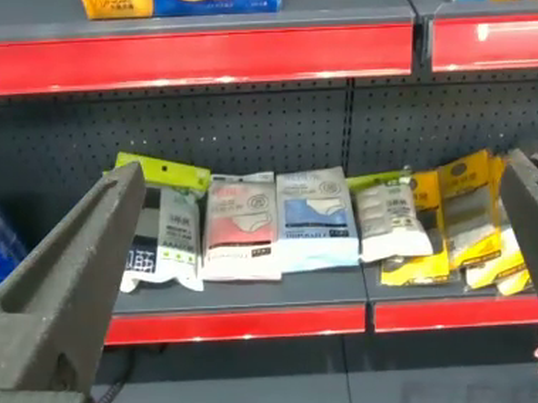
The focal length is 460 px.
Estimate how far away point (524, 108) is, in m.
0.808
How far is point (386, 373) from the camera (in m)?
1.034
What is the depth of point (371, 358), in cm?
105.4
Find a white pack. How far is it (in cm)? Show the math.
Position in the image: (239, 232)
Endpoints: (205, 227), (276, 225)
Size in pixels = √((276 − 205)² + (227 − 225)²) = 71 px
Real size ≈ 11.3 cm
Depth = focal length × real size / size in pixels = 460 × 11.3 / 71 = 73.2 cm
